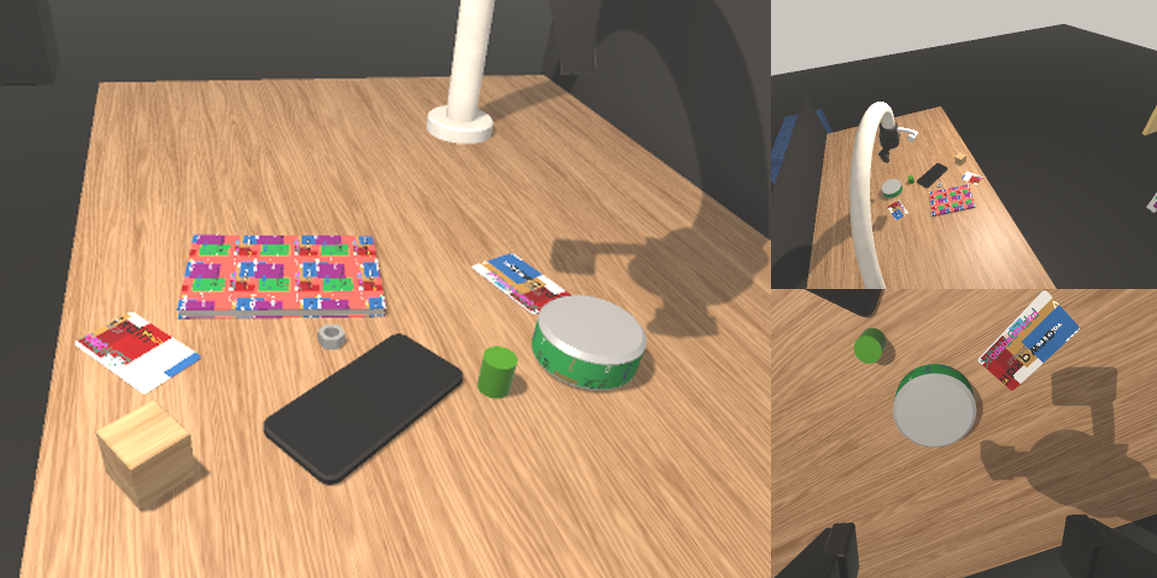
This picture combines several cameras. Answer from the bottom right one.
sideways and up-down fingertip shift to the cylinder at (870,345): 2.1in to the left; 2.3in up.
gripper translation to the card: 3.9in to the right; 2.4in up; 8.5in forward.
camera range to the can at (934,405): 11.8in.
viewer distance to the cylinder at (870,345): 10.8in.
